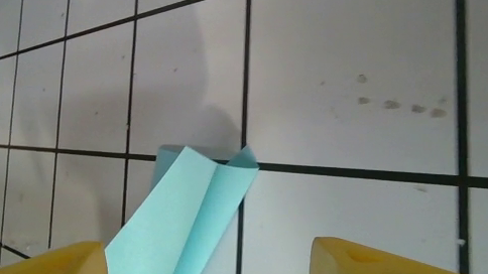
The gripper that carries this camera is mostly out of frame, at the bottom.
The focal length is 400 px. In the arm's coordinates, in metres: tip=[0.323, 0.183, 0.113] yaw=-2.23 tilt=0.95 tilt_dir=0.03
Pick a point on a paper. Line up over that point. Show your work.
Paper: at (158, 256)
Spot straight below the gripper: (367, 231)
Gap right in the image ≈ -0.092 m
Gap up in the image ≈ -0.013 m
Image right, in the arm's axes = (cos(yaw), sin(yaw)) = (cos(-2.23), sin(-2.23)) = (-0.612, -0.790)
Image up, in the arm's axes = (-sin(yaw), cos(yaw)) = (0.790, -0.612)
Move = gap right × image right + gap up × image up = -0.092 × (-0.612, -0.790) + (-0.013) × (0.790, -0.612) = (0.046, 0.081) m
Goal = tip + move = (0.323, 0.183) + (0.046, 0.081) = (0.369, 0.264) m
Length of the move = √(0.046² + 0.081²) = 0.093 m
Lined up to begin with (within 0.02 m)? 0.093 ≥ 0.02, so no
